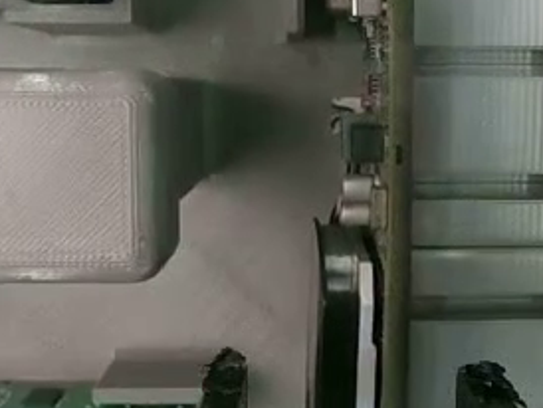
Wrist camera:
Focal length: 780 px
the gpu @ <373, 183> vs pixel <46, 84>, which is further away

gpu @ <373, 183>

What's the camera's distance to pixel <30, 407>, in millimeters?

235

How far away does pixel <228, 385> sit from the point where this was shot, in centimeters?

14.2

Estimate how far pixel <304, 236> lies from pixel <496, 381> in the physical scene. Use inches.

4.3

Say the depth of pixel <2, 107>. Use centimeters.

10.2

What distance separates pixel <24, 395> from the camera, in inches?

9.5

